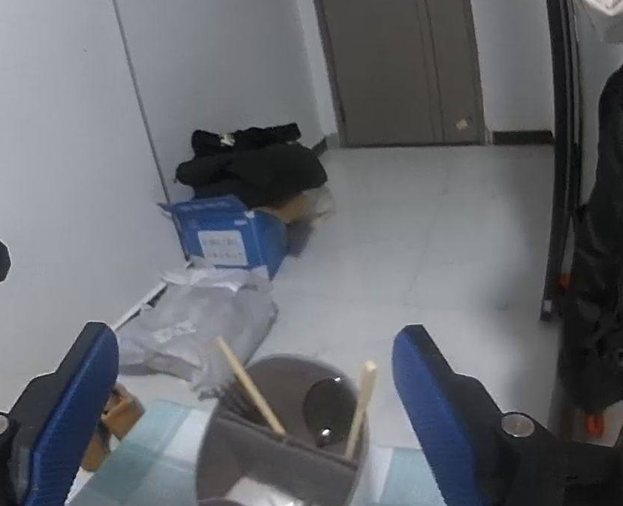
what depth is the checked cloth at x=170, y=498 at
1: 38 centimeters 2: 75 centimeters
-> 1
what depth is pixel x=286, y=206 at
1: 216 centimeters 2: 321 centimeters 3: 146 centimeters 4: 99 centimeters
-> 3
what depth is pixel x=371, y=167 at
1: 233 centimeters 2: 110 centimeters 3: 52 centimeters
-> 1
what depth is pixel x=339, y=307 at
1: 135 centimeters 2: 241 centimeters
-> 1
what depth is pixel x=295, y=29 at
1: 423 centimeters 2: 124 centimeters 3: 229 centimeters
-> 3
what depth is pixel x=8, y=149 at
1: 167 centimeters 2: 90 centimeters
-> 2
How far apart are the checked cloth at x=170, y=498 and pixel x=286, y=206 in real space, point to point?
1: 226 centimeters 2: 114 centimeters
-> 2
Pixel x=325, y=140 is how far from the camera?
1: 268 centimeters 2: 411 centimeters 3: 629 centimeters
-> 1
